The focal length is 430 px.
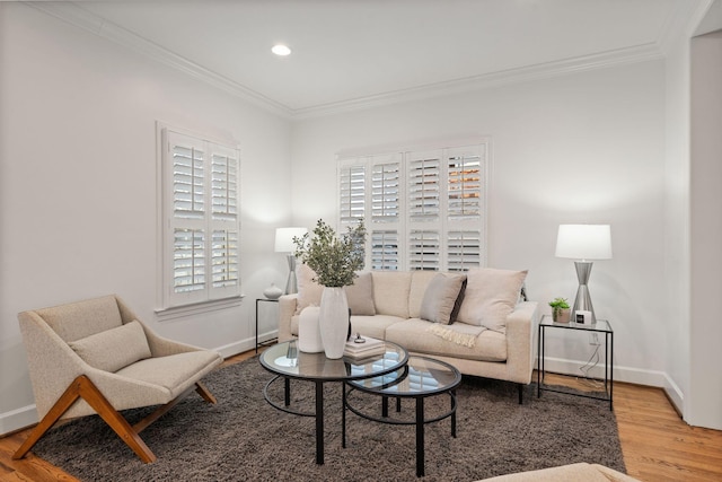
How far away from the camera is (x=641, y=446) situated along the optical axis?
2508 mm

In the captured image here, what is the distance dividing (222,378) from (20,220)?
1837 millimetres

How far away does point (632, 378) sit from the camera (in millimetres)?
3578

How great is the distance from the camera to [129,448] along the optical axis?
2424 millimetres

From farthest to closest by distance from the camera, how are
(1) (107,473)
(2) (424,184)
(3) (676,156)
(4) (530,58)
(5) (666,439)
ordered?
(2) (424,184), (4) (530,58), (3) (676,156), (5) (666,439), (1) (107,473)

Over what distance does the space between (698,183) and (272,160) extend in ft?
12.8

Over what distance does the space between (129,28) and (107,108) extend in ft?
2.01

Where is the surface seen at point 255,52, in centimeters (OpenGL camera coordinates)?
(-87, 156, -360)

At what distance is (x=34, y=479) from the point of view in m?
2.15

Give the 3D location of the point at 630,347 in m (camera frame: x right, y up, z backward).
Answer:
(2.23, -0.88, -3.60)

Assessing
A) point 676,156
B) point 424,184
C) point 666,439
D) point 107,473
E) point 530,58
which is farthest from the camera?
point 424,184

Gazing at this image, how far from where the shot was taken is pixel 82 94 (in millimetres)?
3061

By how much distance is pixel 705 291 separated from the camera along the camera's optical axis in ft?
9.08

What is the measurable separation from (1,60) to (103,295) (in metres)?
1.62

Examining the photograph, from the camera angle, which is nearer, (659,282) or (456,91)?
(659,282)

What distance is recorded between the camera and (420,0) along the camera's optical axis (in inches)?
111

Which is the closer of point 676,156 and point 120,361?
point 120,361

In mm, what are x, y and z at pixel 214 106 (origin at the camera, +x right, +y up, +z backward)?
(-1402, 1288, -4172)

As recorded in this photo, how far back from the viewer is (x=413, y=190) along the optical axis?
451cm

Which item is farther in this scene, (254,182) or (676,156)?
(254,182)

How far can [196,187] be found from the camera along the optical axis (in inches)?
155

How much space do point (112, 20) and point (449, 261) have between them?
342 centimetres

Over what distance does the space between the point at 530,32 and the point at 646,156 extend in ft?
4.60
